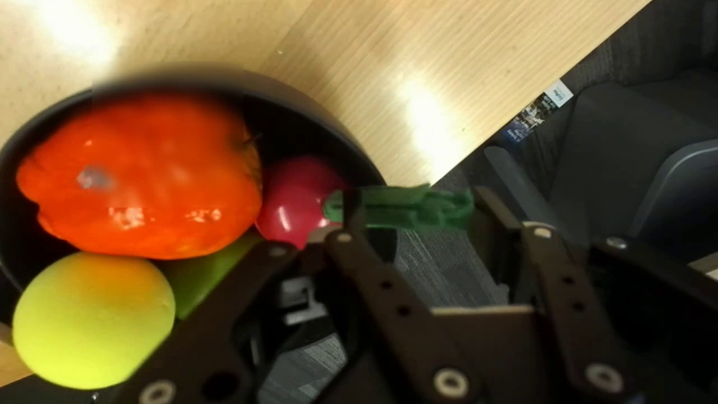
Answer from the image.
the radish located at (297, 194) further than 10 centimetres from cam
Yes.
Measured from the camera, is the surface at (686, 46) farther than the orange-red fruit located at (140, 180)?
Yes.
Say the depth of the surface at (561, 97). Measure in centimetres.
122.2 centimetres.
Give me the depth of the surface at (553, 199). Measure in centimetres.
142.2 centimetres.
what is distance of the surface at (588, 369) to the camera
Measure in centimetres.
6.9 centimetres.
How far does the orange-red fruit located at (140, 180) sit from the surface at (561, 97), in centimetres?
130.7 centimetres.
